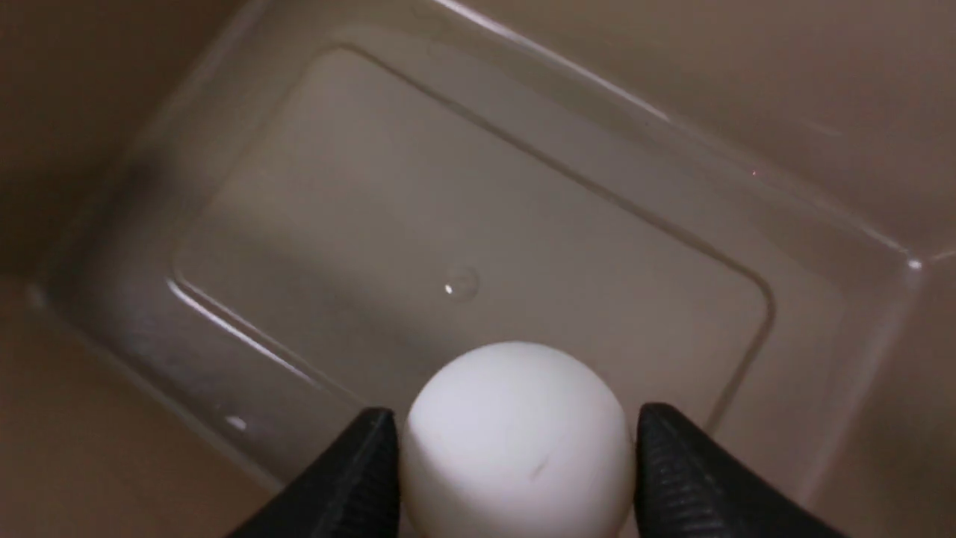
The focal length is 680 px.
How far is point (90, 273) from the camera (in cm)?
22.5
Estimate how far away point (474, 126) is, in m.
0.24
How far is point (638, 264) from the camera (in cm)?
22.2
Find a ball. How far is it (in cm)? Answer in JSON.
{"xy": [516, 454], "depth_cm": 9.9}
